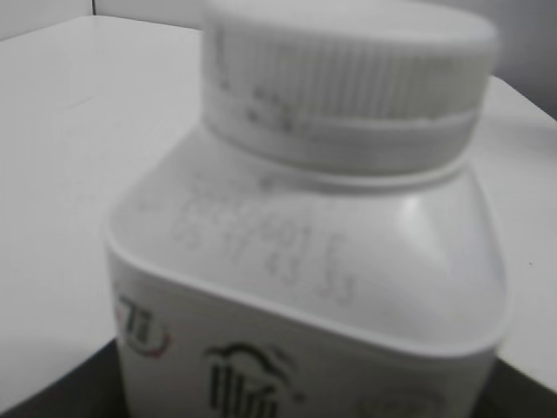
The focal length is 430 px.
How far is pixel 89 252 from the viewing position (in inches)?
8.62

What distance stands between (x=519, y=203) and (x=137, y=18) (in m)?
0.544

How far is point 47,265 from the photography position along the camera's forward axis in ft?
0.686

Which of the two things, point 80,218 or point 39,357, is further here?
point 80,218

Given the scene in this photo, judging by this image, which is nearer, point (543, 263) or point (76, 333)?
point (76, 333)

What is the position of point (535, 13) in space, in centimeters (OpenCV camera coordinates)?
(32.7, -23.1, 54.9)

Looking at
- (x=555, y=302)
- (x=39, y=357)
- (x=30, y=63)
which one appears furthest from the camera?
(x=30, y=63)

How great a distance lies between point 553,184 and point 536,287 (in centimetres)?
14.4

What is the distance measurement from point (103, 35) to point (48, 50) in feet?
0.297

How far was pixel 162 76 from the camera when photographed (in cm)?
44.2

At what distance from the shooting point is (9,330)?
0.176 metres

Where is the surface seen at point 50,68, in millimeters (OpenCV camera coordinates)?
(-230, -127, 435)

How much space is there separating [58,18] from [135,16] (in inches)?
3.94

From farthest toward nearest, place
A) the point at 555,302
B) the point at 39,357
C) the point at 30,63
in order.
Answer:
the point at 30,63
the point at 555,302
the point at 39,357

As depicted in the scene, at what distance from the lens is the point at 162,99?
0.393 metres

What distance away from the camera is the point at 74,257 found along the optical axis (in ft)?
0.705

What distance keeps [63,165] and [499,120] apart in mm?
418

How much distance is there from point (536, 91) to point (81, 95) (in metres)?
0.574

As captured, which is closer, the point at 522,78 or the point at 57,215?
the point at 57,215

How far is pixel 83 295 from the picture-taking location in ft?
0.640

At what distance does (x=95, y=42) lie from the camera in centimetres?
52.4

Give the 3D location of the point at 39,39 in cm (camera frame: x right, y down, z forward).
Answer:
(-28.5, -18.5, 51.6)

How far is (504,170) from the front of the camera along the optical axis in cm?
36.5
